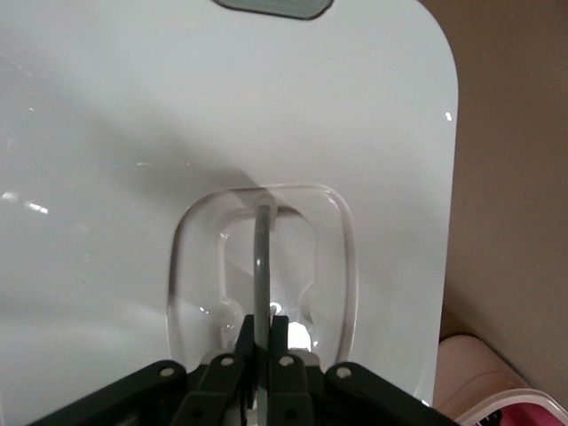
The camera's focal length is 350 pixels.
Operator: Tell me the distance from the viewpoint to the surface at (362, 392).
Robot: 100 mm
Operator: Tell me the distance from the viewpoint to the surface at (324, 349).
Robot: 187 mm
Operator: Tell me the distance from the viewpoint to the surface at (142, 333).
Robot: 159 mm
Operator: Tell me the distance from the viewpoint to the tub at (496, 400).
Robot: 385 mm
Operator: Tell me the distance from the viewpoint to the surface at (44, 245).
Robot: 141 mm
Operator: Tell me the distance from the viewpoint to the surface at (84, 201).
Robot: 141 mm
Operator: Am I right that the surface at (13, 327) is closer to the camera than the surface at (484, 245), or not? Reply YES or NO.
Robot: YES
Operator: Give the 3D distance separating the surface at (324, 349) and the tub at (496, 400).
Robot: 324 mm
